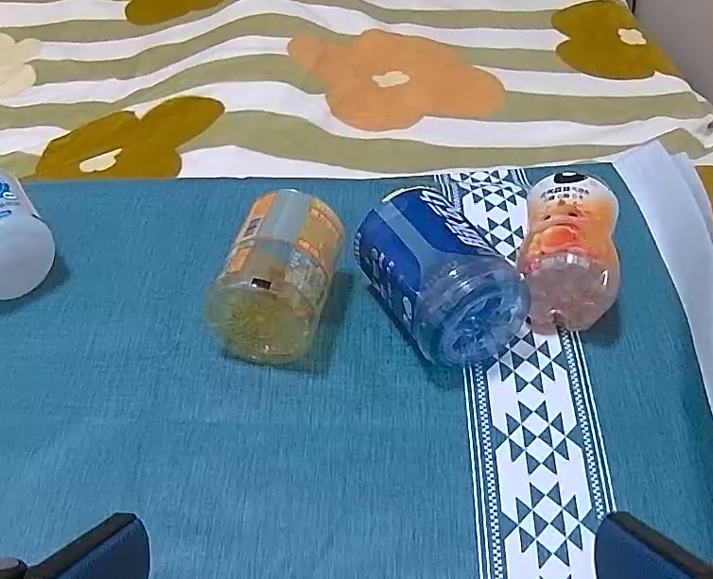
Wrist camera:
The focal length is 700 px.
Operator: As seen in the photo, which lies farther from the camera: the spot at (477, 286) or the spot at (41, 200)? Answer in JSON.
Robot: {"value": "spot at (41, 200)"}
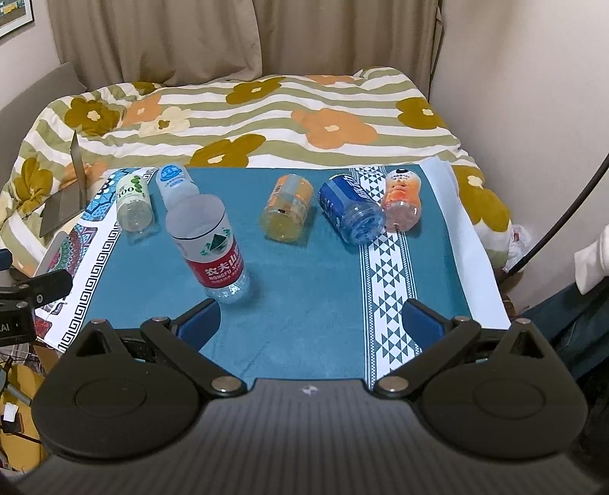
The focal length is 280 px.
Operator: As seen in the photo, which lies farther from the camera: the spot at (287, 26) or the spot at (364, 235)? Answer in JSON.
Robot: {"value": "spot at (287, 26)"}
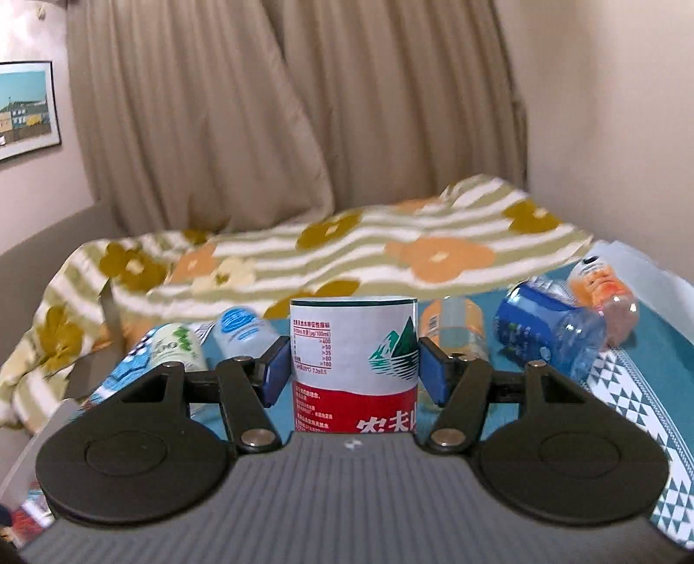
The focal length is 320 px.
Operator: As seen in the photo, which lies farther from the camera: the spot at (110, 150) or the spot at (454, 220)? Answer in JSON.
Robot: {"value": "spot at (110, 150)"}
